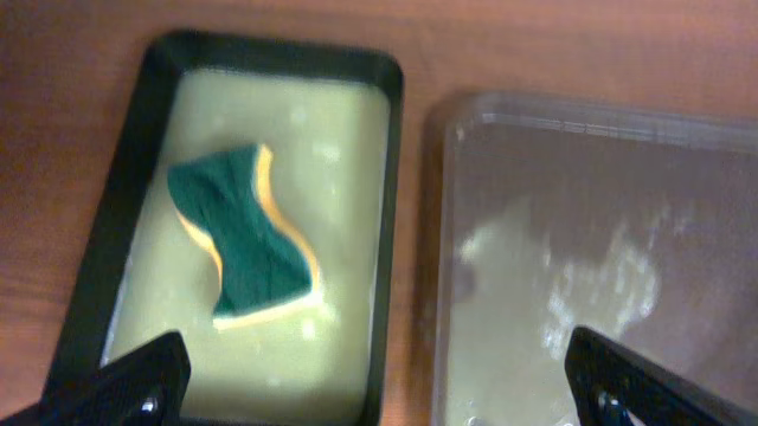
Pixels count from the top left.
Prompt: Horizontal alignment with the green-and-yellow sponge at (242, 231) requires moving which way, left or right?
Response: left

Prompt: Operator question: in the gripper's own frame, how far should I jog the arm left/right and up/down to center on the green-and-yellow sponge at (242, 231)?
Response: 88 mm left, 46 mm down

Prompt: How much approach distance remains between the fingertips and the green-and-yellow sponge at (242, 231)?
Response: 146 mm

